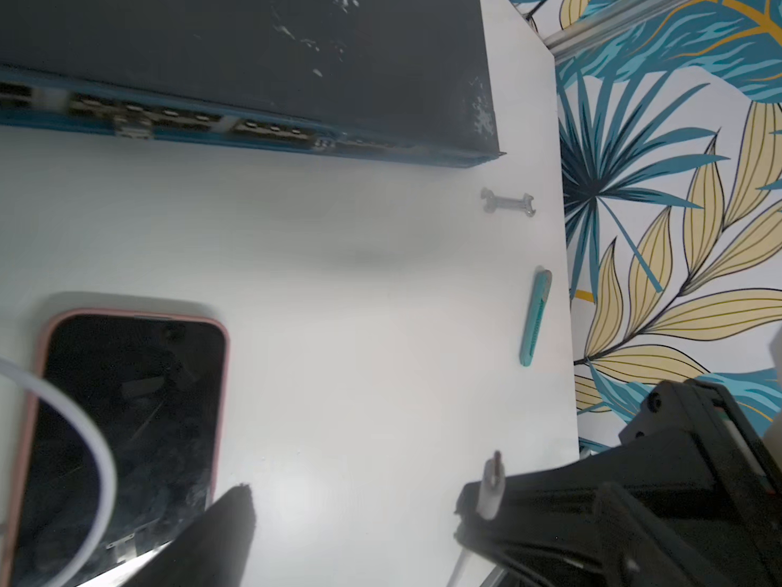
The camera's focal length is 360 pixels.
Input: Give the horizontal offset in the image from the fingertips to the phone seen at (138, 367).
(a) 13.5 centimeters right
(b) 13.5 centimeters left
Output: (b)
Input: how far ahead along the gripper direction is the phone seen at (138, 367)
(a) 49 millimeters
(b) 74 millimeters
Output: (b)
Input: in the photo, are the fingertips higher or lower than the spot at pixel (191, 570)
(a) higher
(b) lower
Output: (a)
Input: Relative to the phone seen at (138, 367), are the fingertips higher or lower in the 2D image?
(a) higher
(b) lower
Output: (b)
